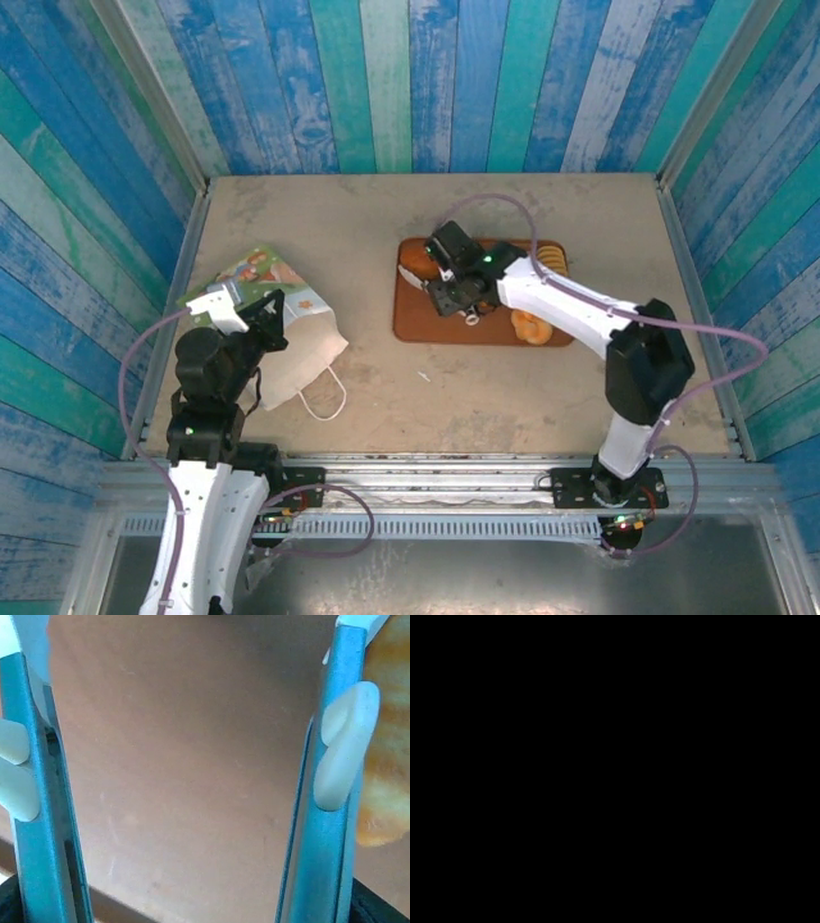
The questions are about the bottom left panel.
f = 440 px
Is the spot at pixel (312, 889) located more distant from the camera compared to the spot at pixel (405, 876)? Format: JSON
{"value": false}
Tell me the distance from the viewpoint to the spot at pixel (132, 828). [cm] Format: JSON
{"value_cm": 20.1}
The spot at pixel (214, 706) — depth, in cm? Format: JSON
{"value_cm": 20.0}
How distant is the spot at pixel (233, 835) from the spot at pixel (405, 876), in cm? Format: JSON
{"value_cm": 8.3}
